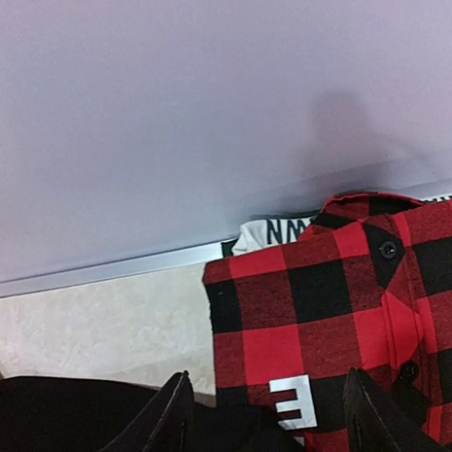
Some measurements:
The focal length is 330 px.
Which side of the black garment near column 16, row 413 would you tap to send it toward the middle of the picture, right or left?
left
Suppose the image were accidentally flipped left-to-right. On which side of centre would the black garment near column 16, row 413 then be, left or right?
right
